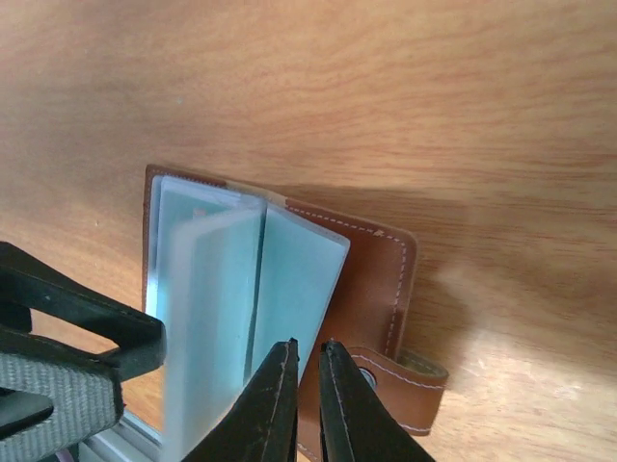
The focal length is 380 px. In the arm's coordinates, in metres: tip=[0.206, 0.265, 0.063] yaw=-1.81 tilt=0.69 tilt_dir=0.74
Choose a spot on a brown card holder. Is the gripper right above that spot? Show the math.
Brown card holder: at (367, 310)
Going straight down, the gripper lands at: (373, 320)
Offset right in the image: about -0.003 m
Offset up in the image: about 0.002 m
Image right, in the arm's axes = (cos(yaw), sin(yaw)) = (cos(-1.81), sin(-1.81)) = (-0.237, -0.972)
Image up, in the arm's axes = (-sin(yaw), cos(yaw)) = (0.972, -0.237)
Move = offset right * image right + offset up * image up = -0.003 * (-0.237, -0.972) + 0.002 * (0.972, -0.237) = (0.003, 0.002) m
Target = tip + move = (0.206, 0.265) + (0.003, 0.002) = (0.209, 0.267) m
Length of the move = sqrt(0.003^2 + 0.002^2) = 0.004 m
Lined up (within 0.02 m)? 0.004 < 0.02, so yes
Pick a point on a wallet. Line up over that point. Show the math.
Wallet: at (252, 269)
Going straight down, the gripper lands at: (373, 320)
Offset right in the image: about -0.052 m
Offset up in the image: about 0.012 m
Image right, in the arm's axes = (cos(yaw), sin(yaw)) = (cos(-1.81), sin(-1.81)) = (-0.237, -0.972)
Image up, in the arm's axes = (-sin(yaw), cos(yaw)) = (0.972, -0.237)
Move = offset right * image right + offset up * image up = -0.052 * (-0.237, -0.972) + 0.012 * (0.972, -0.237) = (0.024, 0.048) m
Target = tip + move = (0.206, 0.265) + (0.024, 0.048) = (0.230, 0.313) m
Length of the move = sqrt(0.024^2 + 0.048^2) = 0.054 m
Lined up already (within 0.02 m)? 0.054 >= 0.02, so no
